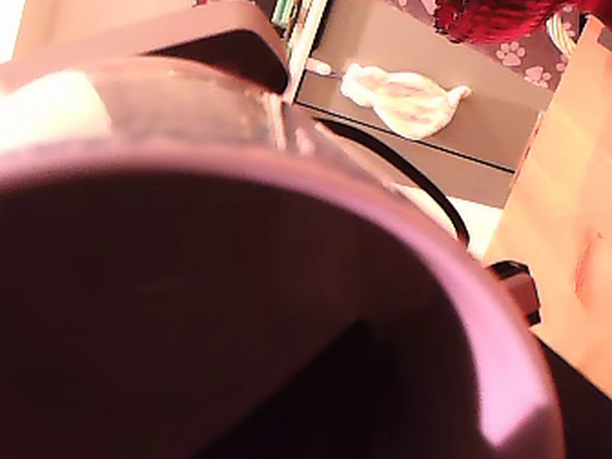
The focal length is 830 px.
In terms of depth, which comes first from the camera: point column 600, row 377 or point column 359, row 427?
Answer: Point column 359, row 427.
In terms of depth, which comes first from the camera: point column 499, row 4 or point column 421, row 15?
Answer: Point column 499, row 4.
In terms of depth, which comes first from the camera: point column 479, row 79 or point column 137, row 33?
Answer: Point column 137, row 33.
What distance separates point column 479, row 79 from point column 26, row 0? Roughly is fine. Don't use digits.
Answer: One hundred eleven centimetres.
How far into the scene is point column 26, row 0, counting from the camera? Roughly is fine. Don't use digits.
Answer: Two hundred nine centimetres.
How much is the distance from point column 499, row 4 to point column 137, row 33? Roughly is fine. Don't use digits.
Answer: Thirty-seven centimetres.
